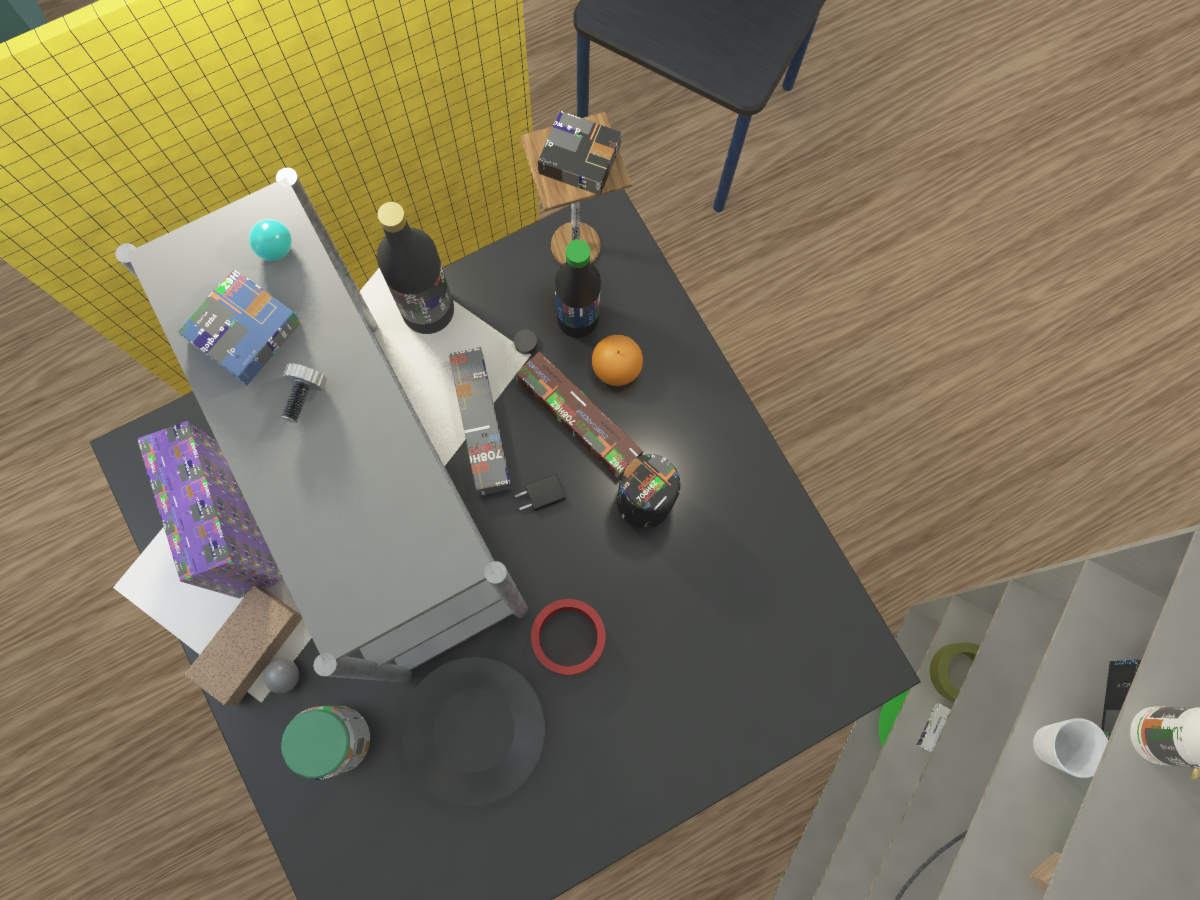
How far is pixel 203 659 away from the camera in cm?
131.4

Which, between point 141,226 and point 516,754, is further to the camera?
point 141,226

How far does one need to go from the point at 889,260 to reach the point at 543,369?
4.499ft

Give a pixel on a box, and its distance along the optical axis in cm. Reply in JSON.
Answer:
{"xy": [205, 513], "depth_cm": 119.5}

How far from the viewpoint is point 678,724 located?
135.9 cm

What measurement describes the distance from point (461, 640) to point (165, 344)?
0.994m

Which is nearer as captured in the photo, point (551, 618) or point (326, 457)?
point (326, 457)

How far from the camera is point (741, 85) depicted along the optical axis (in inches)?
82.21

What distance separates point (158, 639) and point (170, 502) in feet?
3.987

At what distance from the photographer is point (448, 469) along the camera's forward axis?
4.697 ft

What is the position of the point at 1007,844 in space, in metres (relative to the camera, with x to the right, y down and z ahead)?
(0.555, 0.537, 1.410)

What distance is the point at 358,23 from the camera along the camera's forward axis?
1444 millimetres

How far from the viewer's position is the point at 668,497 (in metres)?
1.291

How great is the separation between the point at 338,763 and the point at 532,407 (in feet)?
1.750

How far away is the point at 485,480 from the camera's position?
4.551 feet

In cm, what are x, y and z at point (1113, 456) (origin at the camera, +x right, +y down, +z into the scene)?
(119.1, 1.5, 240.3)

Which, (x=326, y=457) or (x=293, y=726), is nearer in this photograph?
(x=326, y=457)

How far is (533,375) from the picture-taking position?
1.428 m
